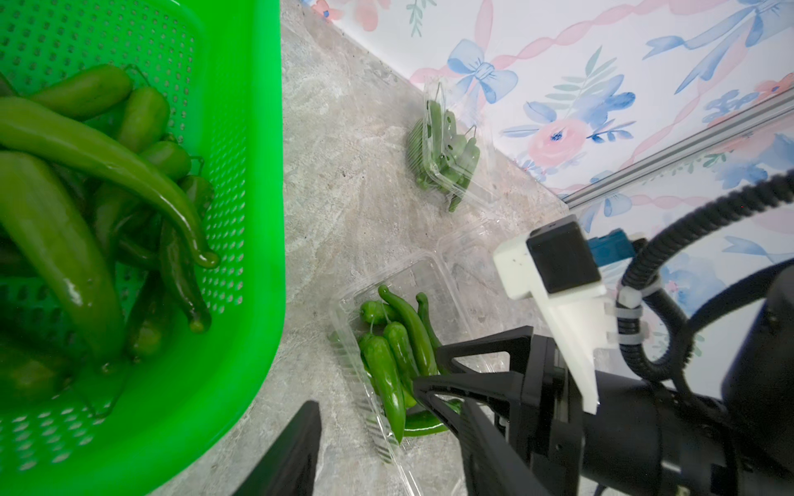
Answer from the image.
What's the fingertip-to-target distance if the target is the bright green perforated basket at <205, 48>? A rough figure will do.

323 millimetres

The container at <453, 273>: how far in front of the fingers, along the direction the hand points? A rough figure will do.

259 millimetres

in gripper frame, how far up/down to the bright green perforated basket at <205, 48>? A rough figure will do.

up by 129 millimetres

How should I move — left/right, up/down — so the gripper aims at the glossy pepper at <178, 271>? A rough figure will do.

left by 123 millimetres and up by 7 millimetres

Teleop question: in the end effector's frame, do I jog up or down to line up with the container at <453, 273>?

down

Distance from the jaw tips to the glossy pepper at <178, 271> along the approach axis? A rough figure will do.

76 millimetres

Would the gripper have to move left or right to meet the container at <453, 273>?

right

